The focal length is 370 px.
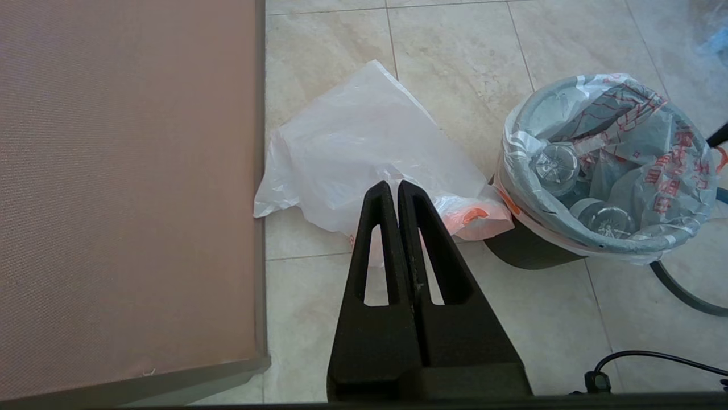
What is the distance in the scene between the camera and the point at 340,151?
528 millimetres

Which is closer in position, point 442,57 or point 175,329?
point 175,329

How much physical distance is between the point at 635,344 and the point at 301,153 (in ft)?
2.171

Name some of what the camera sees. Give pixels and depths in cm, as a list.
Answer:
- new bag [364,147]: 53.0 cm

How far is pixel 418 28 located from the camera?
89.3 cm

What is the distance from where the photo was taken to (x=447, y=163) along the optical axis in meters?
0.526

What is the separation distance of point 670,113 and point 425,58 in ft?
1.671

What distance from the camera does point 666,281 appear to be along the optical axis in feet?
2.225

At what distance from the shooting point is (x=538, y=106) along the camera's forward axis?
47.8 centimetres

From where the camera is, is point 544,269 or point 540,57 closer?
point 544,269

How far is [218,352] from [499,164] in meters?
0.425

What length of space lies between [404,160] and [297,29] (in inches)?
22.02

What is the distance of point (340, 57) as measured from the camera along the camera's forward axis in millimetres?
859

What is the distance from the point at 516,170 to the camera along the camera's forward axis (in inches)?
17.98

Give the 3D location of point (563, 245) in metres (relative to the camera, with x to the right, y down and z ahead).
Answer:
(0.249, 0.042, 0.458)

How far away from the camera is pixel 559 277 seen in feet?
2.259

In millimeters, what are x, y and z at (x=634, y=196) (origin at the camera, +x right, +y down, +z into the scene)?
(369, -21, 500)

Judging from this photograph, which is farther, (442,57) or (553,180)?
(442,57)
